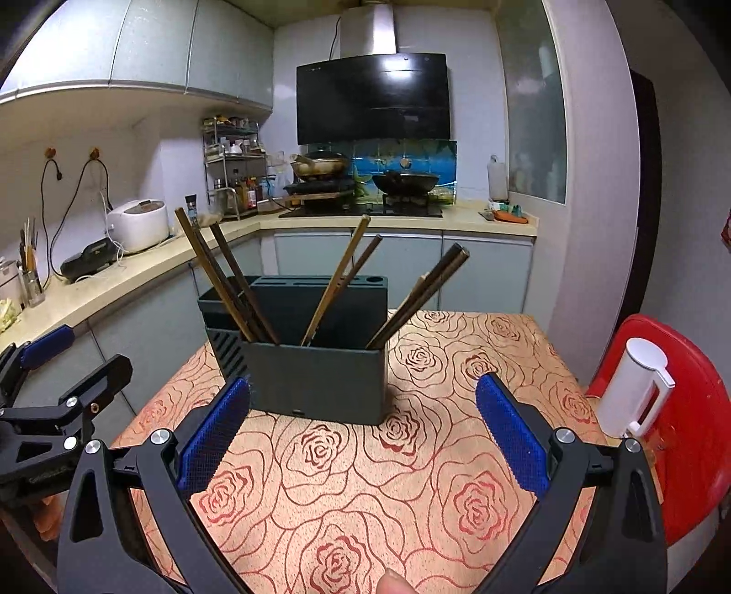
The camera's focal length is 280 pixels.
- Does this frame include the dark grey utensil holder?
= yes
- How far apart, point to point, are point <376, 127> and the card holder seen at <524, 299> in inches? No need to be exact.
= no card holder in this image
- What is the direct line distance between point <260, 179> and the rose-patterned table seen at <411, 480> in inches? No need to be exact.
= 68
